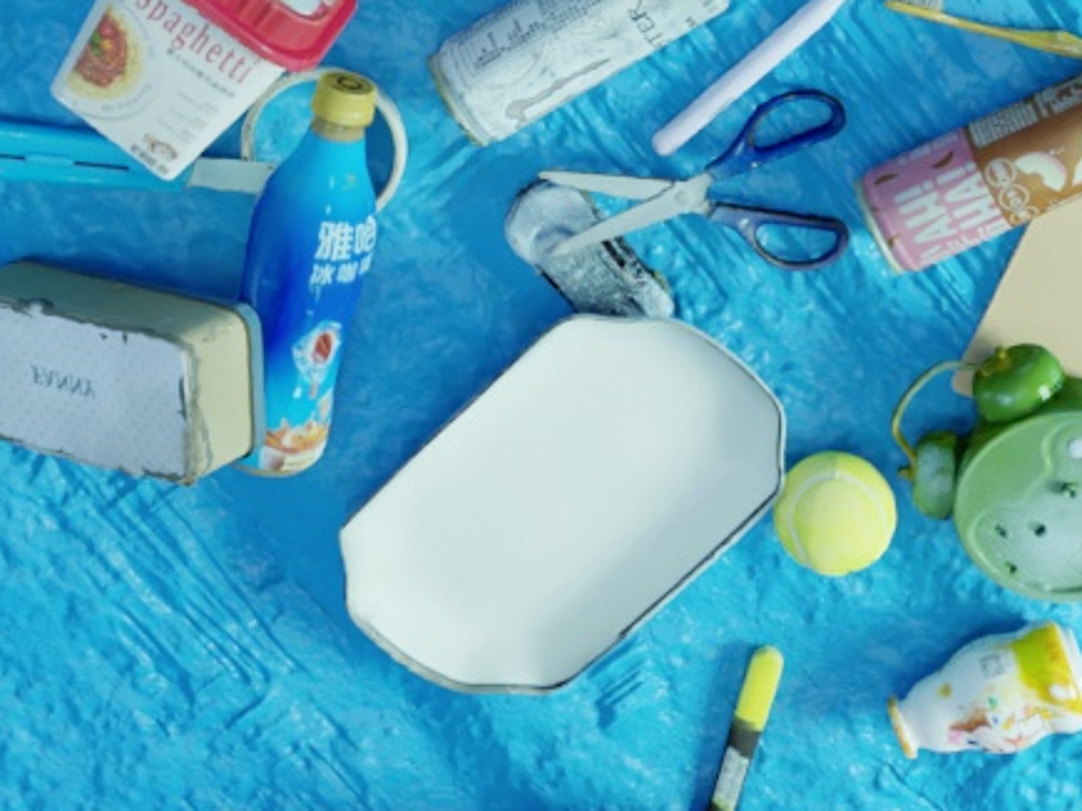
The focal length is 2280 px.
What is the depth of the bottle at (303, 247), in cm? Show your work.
Opposite edges: (346, 71), (264, 474)
Physical size ~ 21.1 cm
Size in the image = sqrt((346 - 264)**2 + (474 - 71)**2) = 411 px
Distance = focal length * physical size / size in the image = 2280 * 21.1 / 411 = 117.1 cm
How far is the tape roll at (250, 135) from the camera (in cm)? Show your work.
Opposite edges: (245, 113), (407, 172)
Physical size ~ 8.9 cm
Size in the image = sqrt((407 - 245)**2 + (172 - 113)**2) = 172 px
Distance = focal length * physical size / size in the image = 2280 * 8.9 / 172 = 118.0 cm
